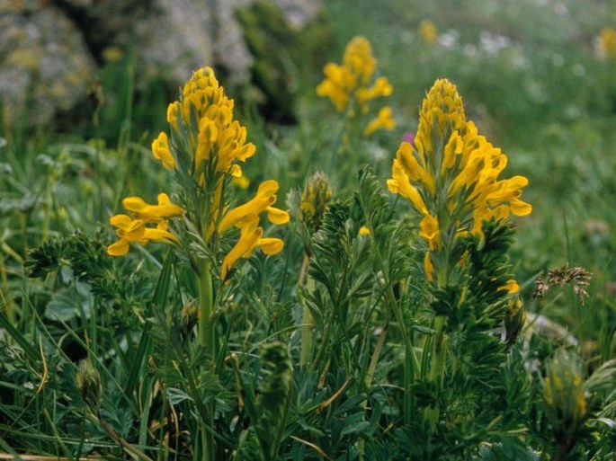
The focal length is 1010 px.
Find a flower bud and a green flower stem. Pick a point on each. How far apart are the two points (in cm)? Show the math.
Flower bud: pixel (89, 384), depth ≈ 29.3 cm
Green flower stem: pixel (306, 316), depth ≈ 32.0 cm
Difference across the image ≈ 6.5 cm
Depth difference = 32.0 - 29.3 = 2.7 cm
Distance = √(difference across the image² + depth difference²) = √(6.5² + 2.7²) = 7.0 cm
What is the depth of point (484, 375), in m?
0.274
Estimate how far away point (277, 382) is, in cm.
25.6
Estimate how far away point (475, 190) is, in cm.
28.5
